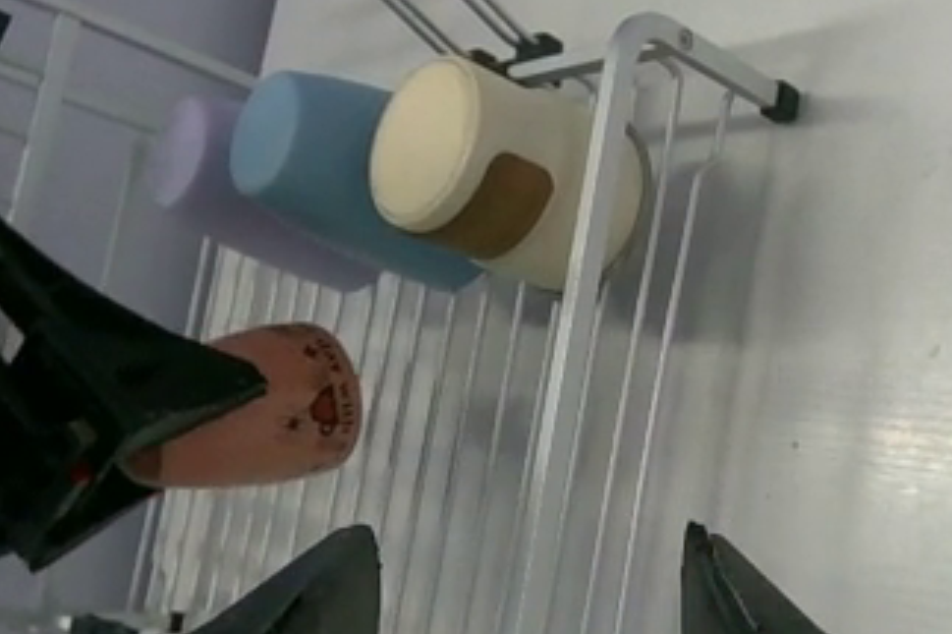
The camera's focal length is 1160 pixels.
Q: After the wrist spins the camera 180 degrees about its viewing axis, where does the light blue cup appear, right or left?
A: Right
Q: If your gaze crosses the photo side to side and lands on the light blue cup later than the cream-white mug, which edge is it heading toward, right or left?
A: Left
